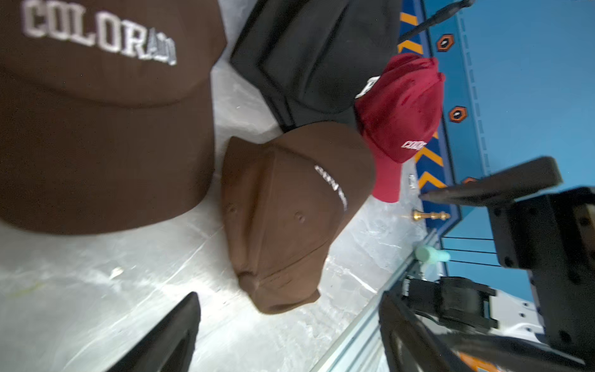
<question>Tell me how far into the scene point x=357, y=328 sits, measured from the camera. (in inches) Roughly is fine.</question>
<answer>approximately 14 in</answer>
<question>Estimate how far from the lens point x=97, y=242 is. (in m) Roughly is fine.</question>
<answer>approximately 0.15 m</answer>
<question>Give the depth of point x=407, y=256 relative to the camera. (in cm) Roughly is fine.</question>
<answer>approximately 54 cm</answer>
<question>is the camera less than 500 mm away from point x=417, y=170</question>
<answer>no</answer>
